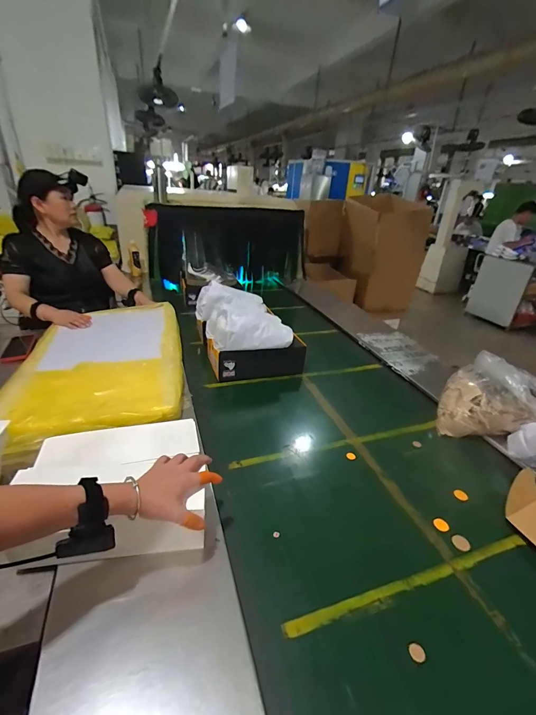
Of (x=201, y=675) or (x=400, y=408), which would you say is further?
(x=400, y=408)

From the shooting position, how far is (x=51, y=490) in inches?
16.80

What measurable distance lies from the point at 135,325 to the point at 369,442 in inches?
42.53

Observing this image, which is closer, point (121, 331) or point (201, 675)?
point (201, 675)

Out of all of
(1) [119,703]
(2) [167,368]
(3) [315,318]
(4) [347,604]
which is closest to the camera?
(1) [119,703]

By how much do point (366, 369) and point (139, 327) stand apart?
0.963 m

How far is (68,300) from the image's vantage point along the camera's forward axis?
1543mm

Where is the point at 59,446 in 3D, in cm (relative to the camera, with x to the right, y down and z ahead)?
(-47.3, 20.1, 75.7)

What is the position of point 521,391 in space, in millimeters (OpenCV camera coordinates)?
(672, 89, 880)

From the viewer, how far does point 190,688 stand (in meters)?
0.438

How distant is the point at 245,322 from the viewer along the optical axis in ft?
3.554

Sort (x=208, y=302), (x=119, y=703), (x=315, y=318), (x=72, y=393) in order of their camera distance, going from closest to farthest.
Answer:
(x=119, y=703) → (x=72, y=393) → (x=208, y=302) → (x=315, y=318)

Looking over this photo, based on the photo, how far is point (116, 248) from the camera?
2580mm

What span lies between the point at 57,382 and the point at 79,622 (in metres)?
0.675

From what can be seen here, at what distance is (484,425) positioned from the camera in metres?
0.933

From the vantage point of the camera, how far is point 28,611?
0.501 m

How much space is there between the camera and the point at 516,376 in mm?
900

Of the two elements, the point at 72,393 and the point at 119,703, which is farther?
the point at 72,393

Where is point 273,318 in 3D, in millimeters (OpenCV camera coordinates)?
(18, -142, 1216)

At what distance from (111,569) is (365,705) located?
422mm

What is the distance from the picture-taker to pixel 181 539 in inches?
23.25

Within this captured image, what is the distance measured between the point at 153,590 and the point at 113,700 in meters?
0.125

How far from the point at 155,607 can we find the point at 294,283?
217.1 cm
